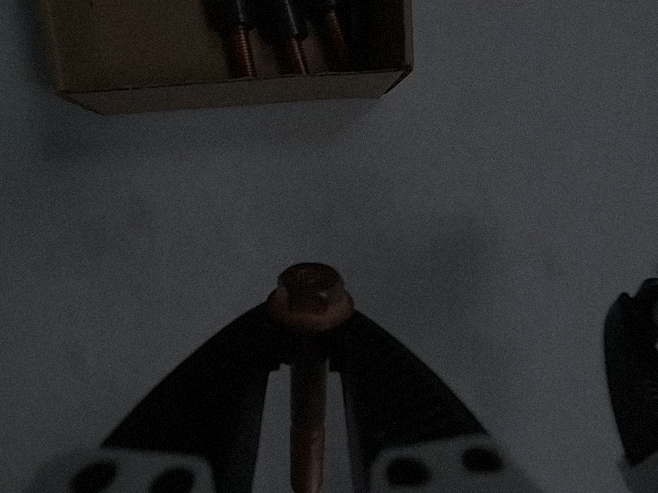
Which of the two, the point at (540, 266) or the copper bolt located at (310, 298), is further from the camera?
the point at (540, 266)
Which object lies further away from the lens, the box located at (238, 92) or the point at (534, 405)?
the point at (534, 405)
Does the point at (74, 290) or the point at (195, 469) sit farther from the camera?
the point at (74, 290)
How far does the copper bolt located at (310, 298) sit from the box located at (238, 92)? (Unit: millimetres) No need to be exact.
146 millimetres
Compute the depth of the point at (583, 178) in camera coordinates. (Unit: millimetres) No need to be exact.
287 millimetres
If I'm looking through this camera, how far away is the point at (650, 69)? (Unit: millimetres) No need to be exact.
289 millimetres
